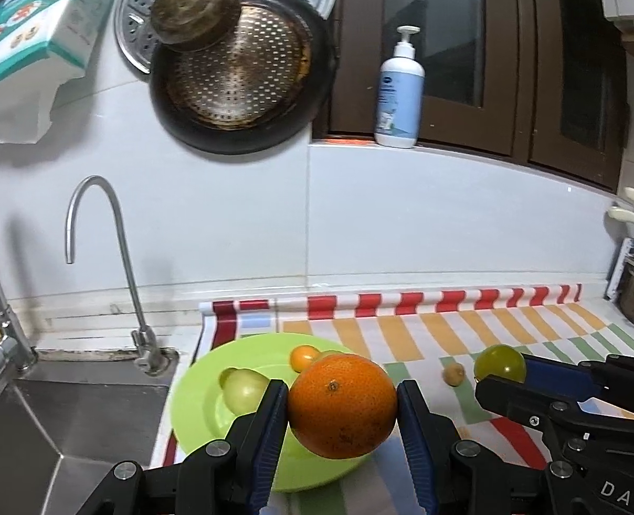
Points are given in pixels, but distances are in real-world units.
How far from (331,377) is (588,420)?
0.332 ft

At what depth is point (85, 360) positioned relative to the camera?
0.37 meters

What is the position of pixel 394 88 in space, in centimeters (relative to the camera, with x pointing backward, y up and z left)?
(-38.6, 23.3, -9.9)

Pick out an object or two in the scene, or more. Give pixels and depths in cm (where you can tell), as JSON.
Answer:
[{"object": "steel sink", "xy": [5, 438]}, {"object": "green fruit", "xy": [499, 363], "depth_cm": 13.5}, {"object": "lime green plate", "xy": [199, 396], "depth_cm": 29.5}]

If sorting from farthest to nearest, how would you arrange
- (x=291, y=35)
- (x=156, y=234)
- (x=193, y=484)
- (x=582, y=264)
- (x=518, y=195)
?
1. (x=582, y=264)
2. (x=518, y=195)
3. (x=156, y=234)
4. (x=291, y=35)
5. (x=193, y=484)

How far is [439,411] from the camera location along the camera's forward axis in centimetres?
29.4

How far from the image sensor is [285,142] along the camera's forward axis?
1.288 ft

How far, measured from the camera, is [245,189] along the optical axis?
410 millimetres

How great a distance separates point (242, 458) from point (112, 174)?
43.7 cm

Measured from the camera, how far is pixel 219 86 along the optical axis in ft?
1.04

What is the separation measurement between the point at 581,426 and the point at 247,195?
410 mm

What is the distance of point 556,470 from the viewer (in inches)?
1.97

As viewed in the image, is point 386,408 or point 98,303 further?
point 98,303

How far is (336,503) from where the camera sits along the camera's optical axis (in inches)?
7.87

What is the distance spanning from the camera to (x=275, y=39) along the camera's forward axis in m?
0.30

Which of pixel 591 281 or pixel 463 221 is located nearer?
pixel 463 221

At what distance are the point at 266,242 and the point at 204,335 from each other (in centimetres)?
15.7

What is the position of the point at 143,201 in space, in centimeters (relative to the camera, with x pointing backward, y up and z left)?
(-39.4, 8.4, 23.8)
